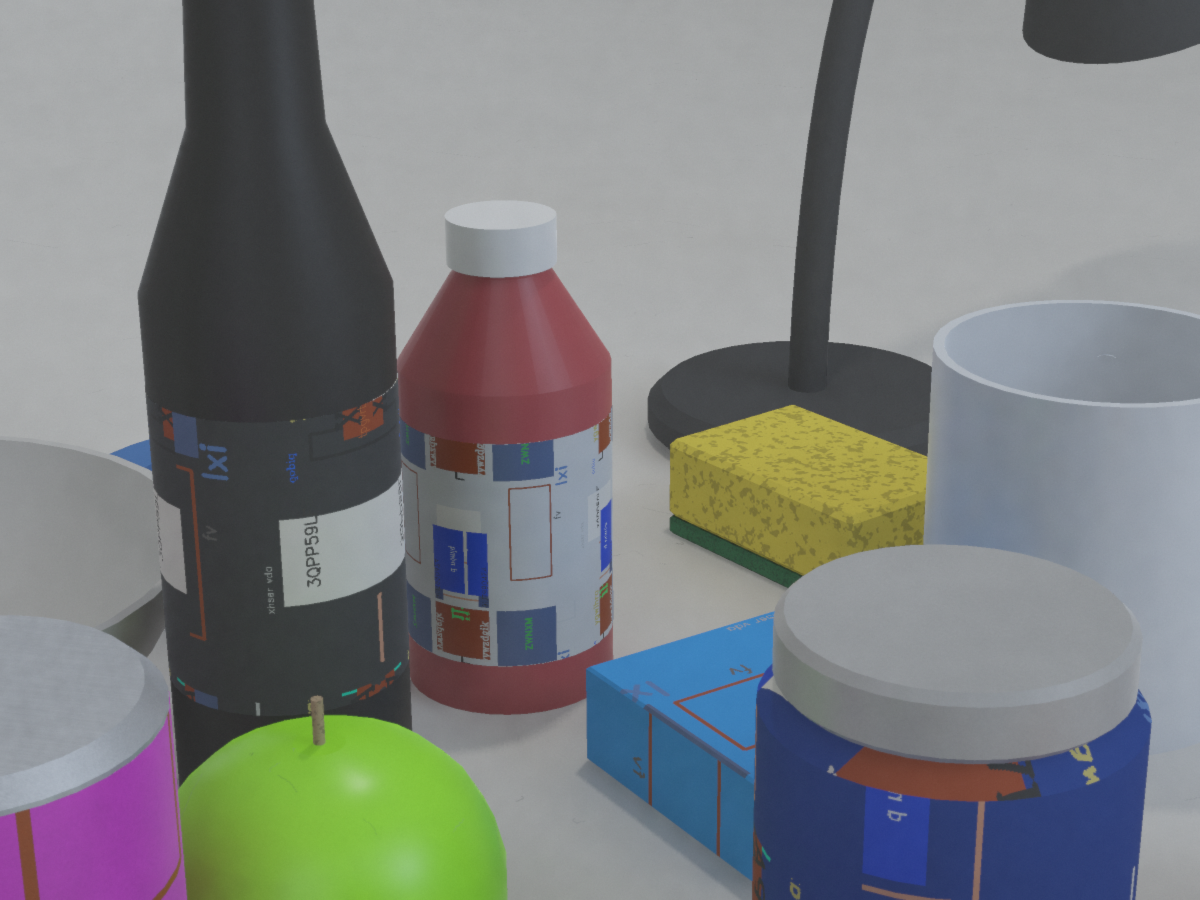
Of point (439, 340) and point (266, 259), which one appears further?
point (439, 340)

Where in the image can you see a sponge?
(794, 492)

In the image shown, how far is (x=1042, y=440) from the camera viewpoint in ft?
1.869

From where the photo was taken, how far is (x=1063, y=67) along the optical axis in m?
1.441

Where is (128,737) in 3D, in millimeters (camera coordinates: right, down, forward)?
(-81, 49, 385)

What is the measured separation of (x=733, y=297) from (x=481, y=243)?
15.93 inches

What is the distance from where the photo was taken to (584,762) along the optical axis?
0.595 m

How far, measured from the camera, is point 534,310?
23.36 inches

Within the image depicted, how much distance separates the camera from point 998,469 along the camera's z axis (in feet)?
1.904

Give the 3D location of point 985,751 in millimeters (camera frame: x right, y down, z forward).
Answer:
(72, 56, 418)

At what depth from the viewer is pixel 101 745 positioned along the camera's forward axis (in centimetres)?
38.0

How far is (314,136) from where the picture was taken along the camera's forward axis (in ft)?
1.666

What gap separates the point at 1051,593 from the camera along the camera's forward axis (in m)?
0.456

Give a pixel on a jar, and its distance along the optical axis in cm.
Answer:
(949, 732), 41.7 cm

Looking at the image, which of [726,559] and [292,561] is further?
[726,559]

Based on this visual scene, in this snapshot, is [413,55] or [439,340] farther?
[413,55]

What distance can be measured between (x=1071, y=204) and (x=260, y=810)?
0.770m

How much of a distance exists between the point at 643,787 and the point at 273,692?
0.102 metres

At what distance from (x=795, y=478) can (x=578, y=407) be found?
0.120 m
